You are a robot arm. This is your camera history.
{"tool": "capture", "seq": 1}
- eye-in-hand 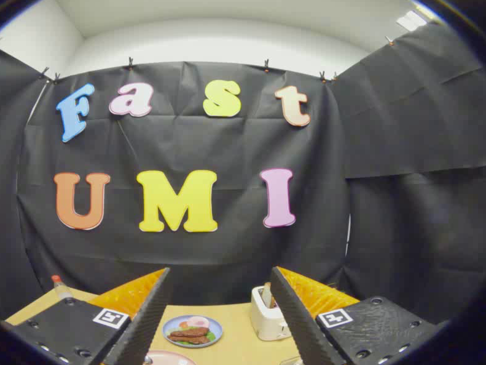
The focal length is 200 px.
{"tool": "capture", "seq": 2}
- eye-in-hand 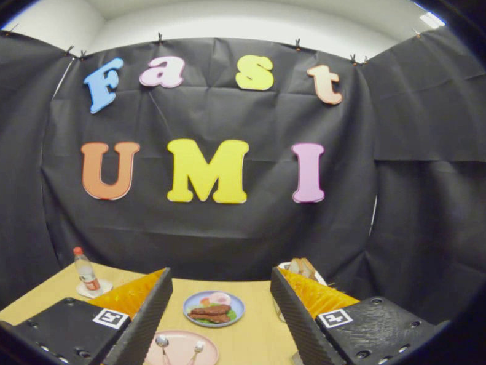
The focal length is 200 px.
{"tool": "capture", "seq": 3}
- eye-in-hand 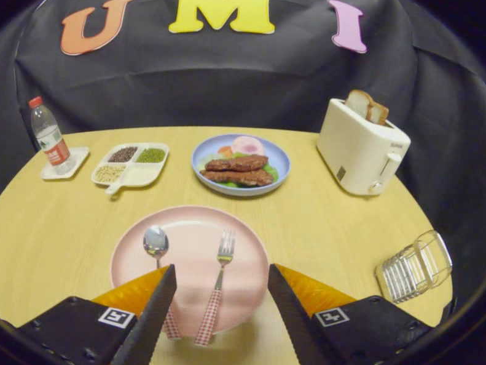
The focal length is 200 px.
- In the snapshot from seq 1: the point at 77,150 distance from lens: 28.3 inches
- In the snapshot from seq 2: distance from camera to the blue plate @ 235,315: 19.5 inches
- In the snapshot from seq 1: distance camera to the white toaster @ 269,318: 16.9 inches
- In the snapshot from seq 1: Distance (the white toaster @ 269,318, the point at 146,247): 24.6 inches
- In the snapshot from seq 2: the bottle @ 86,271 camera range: 16.9 inches
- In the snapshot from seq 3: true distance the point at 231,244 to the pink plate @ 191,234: 2.3 inches
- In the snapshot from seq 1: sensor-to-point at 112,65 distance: 30.9 inches
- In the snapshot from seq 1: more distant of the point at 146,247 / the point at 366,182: the point at 366,182
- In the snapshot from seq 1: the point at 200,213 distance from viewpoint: 33.8 inches
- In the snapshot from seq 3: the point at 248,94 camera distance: 25.4 inches
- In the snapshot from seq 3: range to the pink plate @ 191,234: 10.7 inches
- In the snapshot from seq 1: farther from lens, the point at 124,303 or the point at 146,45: the point at 146,45
